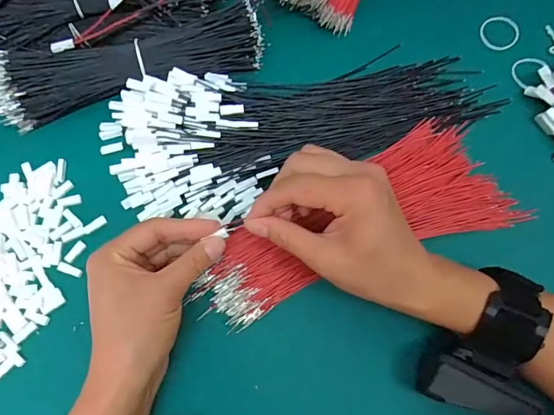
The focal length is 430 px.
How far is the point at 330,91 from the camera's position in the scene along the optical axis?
0.390m

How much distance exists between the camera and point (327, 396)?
0.299m

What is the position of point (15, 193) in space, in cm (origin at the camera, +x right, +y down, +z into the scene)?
(-22.4, -1.2, 35.1)

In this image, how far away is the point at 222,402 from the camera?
29.5 cm

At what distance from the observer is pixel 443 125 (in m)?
0.376

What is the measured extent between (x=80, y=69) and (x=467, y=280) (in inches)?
13.68

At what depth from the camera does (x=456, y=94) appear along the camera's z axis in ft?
1.248

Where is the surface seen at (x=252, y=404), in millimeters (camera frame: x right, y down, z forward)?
(-18, 143, 295)

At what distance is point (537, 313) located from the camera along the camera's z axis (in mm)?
261

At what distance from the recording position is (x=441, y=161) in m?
0.360

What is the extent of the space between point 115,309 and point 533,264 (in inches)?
16.95

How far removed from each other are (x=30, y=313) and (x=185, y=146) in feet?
0.593

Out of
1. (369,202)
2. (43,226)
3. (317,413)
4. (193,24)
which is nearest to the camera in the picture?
(369,202)

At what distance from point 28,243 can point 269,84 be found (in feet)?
0.830

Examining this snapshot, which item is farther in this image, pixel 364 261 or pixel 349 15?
pixel 349 15

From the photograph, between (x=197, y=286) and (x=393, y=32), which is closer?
(x=197, y=286)

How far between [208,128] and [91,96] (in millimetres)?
116

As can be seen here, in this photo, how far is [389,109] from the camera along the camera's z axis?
1.240ft

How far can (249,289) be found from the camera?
0.316 meters

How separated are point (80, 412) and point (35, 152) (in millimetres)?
237

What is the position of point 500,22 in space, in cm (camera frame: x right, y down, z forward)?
(20.1, -16.5, 41.9)

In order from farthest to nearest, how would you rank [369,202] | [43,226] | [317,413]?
[43,226]
[317,413]
[369,202]

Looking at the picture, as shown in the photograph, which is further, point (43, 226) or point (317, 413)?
point (43, 226)
